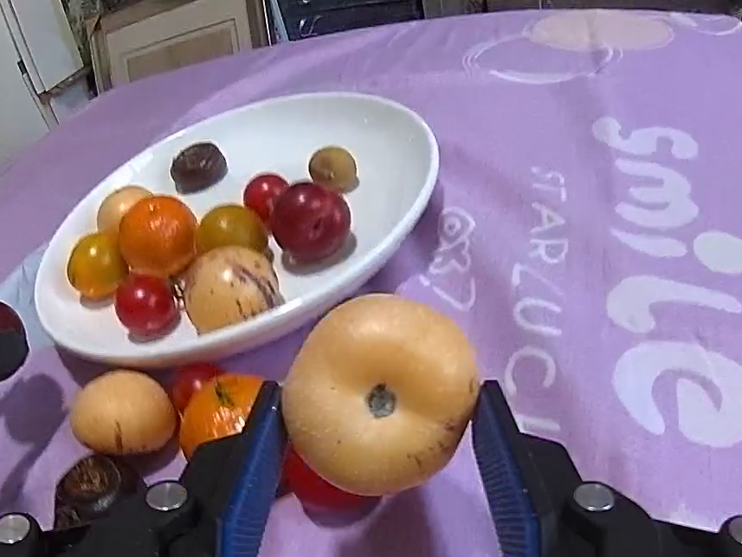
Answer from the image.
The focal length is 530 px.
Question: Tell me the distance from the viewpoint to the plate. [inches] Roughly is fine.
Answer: 13 inches

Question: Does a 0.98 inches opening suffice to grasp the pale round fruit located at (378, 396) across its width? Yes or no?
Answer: No

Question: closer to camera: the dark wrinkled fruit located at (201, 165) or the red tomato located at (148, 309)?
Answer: The red tomato

